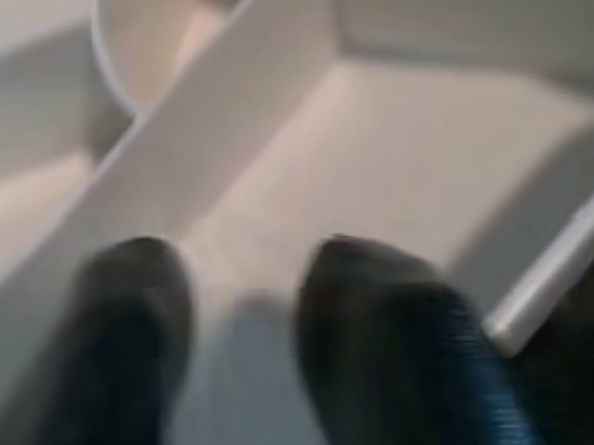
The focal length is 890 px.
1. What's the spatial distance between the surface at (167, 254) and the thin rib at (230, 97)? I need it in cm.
about 3.7 cm
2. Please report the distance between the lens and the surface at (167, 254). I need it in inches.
about 3.9 in
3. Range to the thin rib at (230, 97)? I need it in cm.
about 12.8 cm
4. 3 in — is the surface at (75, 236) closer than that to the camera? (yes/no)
no
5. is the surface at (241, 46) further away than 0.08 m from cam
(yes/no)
yes
